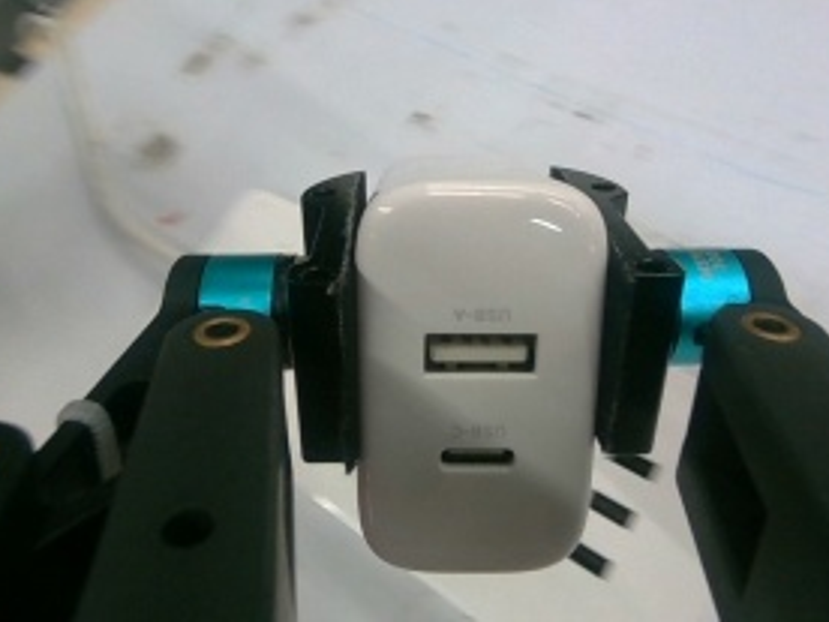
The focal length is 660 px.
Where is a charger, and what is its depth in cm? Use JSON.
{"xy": [482, 238], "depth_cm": 8.4}
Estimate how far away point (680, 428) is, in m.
0.177
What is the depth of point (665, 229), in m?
0.237
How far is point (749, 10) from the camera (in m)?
0.270
